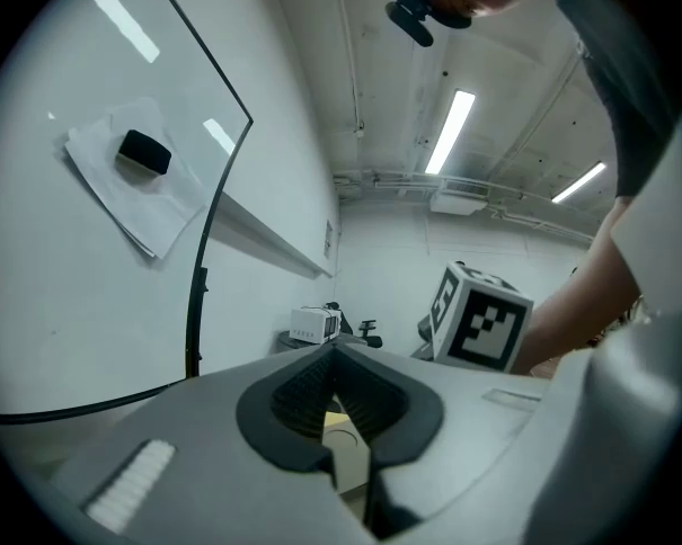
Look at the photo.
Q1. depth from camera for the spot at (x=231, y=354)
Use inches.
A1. 35 inches.

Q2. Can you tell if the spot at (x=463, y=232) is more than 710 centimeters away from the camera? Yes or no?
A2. no

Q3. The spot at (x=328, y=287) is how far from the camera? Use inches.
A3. 120 inches from the camera.

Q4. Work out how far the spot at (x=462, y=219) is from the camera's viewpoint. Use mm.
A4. 3149 millimeters, roughly.

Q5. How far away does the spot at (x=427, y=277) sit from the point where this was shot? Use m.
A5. It's about 3.07 meters away.

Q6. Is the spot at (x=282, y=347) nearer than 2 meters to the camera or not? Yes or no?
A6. yes

